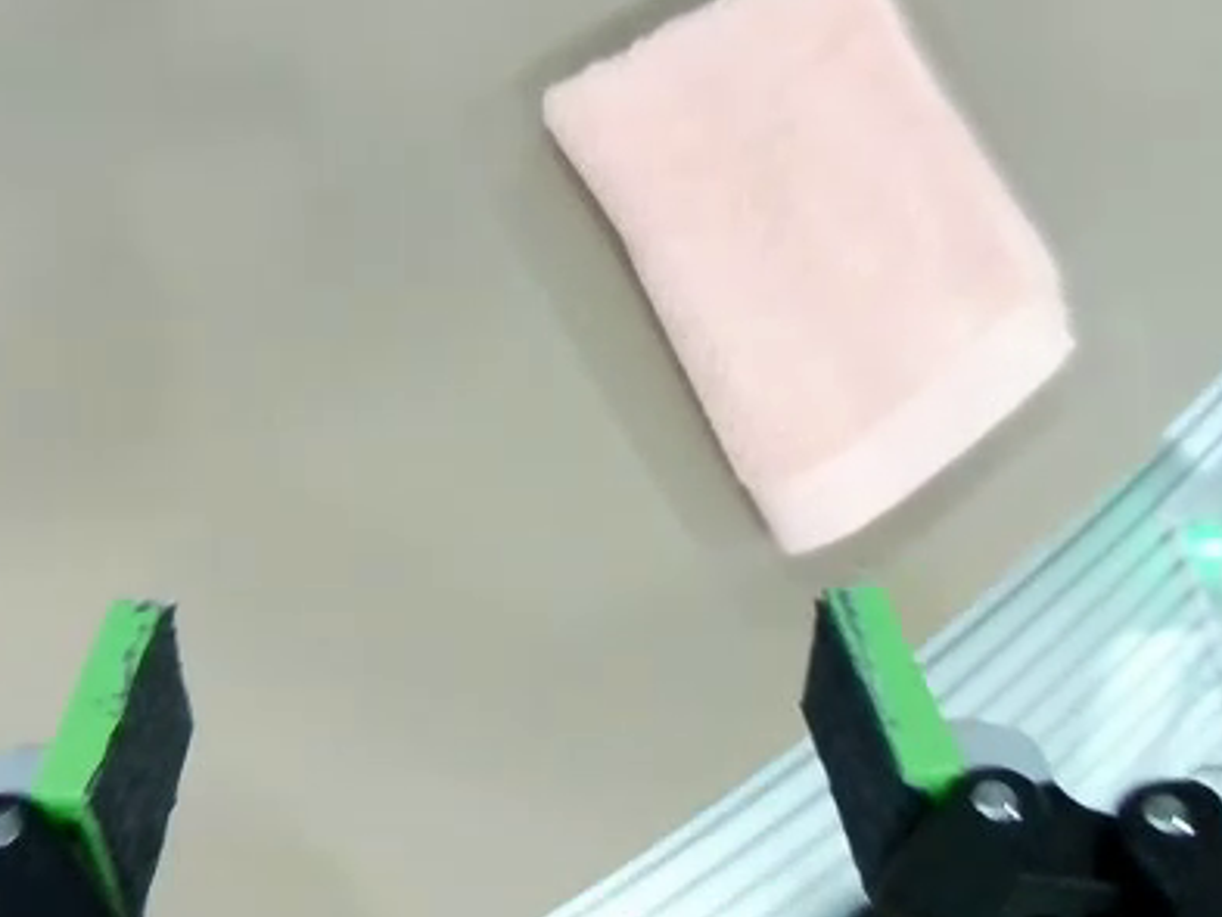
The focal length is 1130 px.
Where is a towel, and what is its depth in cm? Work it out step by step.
Position in the image: (853, 287)
Edges: (700, 9), (946, 463)
Apparent size = √((946 − 700)² + (463 − 9)²) = 516 px
Physical size ≈ 25.4 cm
Distance = focal length × physical size ÷ apparent size = 1130 × 25.4 ÷ 516 = 55.6 cm
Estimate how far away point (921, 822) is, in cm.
9.1
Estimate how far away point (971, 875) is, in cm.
8.3
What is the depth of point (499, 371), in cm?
54.7
